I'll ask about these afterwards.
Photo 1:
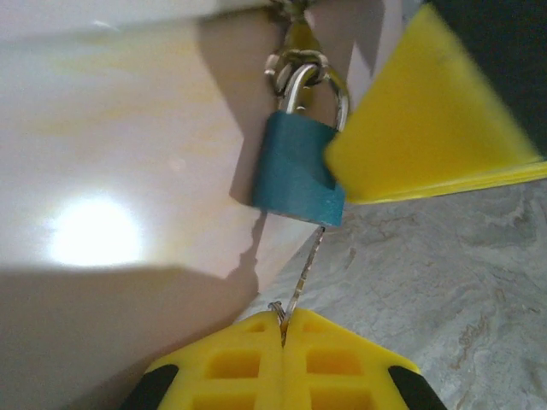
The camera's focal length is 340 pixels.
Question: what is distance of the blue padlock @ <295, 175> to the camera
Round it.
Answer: 0.08 m.

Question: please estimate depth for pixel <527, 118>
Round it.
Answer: 0.05 m.

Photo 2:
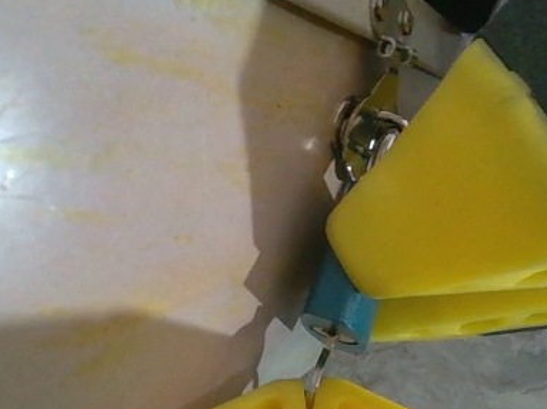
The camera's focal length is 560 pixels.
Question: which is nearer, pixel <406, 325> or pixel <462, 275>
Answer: Pixel <462, 275>.

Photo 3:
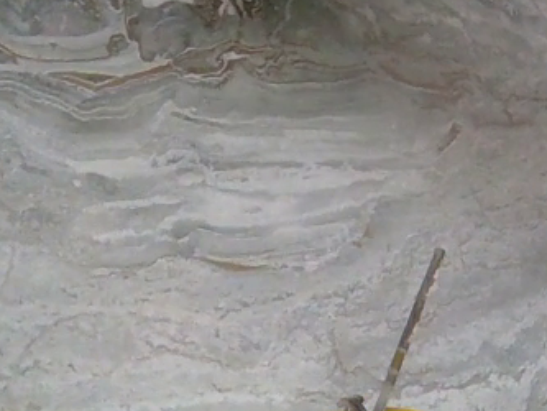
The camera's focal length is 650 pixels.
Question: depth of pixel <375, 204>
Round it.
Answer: 0.28 m.

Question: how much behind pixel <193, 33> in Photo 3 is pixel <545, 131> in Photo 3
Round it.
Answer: 0.09 m.

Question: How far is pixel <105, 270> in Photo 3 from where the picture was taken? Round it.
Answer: 0.21 m.

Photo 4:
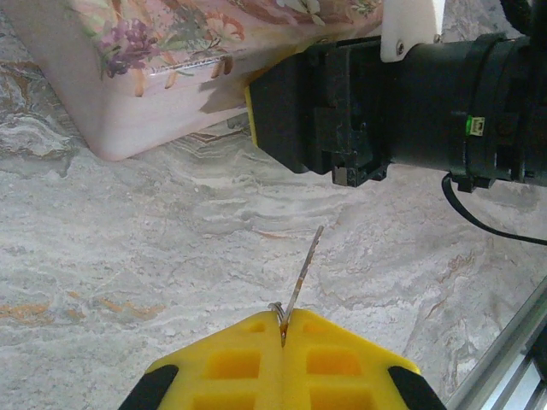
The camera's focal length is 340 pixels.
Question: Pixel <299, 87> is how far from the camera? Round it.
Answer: 0.16 m.

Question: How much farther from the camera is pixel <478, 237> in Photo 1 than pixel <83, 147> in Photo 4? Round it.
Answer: 0.18 m.

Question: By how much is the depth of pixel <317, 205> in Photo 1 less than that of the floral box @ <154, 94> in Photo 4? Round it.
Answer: 0.06 m.

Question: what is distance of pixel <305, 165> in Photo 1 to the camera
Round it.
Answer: 0.08 m.

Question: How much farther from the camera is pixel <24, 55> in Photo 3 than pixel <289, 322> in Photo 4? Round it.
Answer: 0.14 m.

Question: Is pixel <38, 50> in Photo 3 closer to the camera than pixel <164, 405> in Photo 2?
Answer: No.

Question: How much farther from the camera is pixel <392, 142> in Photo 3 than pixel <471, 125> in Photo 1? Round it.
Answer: 0.23 m.

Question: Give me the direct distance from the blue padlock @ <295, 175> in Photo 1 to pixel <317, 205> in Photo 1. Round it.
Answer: 0.01 m.

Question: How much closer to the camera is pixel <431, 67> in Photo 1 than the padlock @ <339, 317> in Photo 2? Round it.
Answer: 0.03 m.

